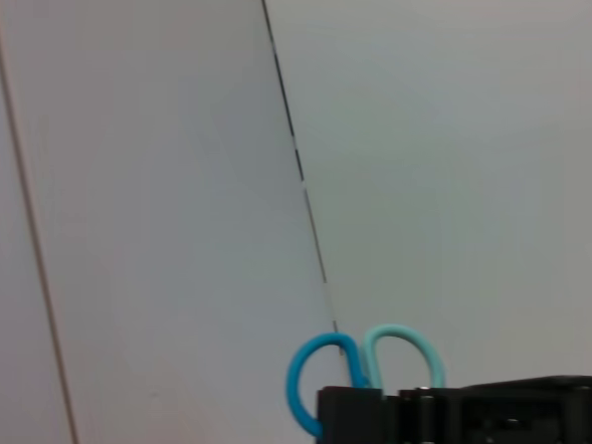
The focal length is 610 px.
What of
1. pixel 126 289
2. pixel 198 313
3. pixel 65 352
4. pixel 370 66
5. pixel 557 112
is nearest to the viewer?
pixel 65 352

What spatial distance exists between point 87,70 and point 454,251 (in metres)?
0.431

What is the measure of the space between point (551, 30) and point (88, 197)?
19.39 inches

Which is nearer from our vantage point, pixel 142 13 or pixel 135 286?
pixel 135 286

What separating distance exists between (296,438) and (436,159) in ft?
1.114

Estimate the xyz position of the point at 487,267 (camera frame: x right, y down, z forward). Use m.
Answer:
(0.212, 0.051, 0.678)

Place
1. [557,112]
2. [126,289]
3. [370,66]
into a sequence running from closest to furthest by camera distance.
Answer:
[126,289] → [557,112] → [370,66]

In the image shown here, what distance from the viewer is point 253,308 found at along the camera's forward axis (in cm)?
59.1

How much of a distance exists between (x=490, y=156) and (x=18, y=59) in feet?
1.558

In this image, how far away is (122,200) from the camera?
468mm

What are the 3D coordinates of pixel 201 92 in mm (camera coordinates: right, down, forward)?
(-90, -123, 585)

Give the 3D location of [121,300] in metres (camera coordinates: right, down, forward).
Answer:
(-0.127, 0.057, 0.447)

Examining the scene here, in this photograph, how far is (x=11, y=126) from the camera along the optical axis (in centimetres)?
39.6

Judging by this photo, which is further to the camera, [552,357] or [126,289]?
[552,357]

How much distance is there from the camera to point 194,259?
528 millimetres

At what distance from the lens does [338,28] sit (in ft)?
2.414

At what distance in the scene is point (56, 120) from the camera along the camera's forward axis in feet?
1.409

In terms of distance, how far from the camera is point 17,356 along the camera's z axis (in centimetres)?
36.9

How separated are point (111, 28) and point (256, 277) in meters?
0.261

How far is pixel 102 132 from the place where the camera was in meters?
0.464

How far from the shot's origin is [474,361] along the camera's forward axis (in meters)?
0.690

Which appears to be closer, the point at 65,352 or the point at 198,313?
the point at 65,352

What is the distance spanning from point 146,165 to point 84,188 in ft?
0.232
